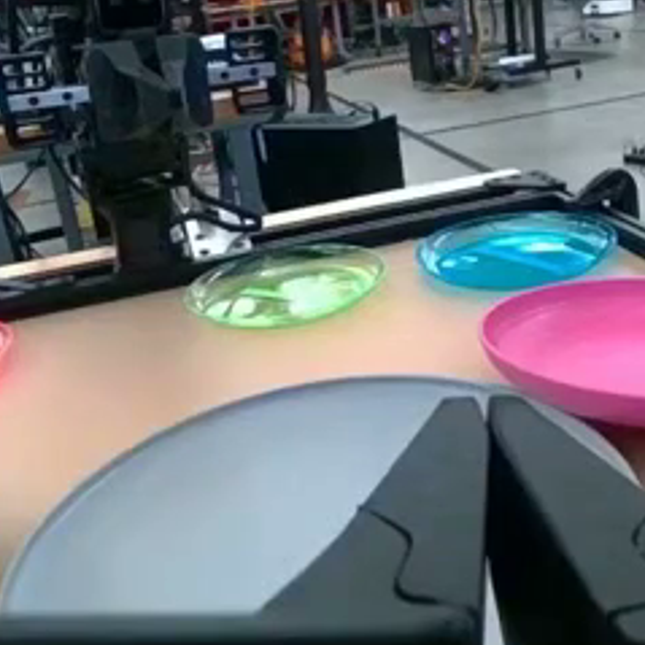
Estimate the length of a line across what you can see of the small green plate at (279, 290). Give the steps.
Physical size ≈ 15.1 cm
Edges: (187, 303), (381, 273)
Apparent size = √((381 − 187)² + (303 − 273)²) = 196 px
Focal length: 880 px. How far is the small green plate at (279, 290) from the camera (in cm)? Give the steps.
Distance from the camera = focal length × physical size ÷ apparent size = 880 × 15.1 ÷ 196 = 67.8 cm
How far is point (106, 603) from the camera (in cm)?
34.0
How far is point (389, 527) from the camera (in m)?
0.072
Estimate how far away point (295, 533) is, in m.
0.380
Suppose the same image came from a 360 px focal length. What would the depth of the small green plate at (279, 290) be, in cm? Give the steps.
Distance from the camera = focal length × physical size ÷ apparent size = 360 × 15.1 ÷ 196 = 27.7 cm
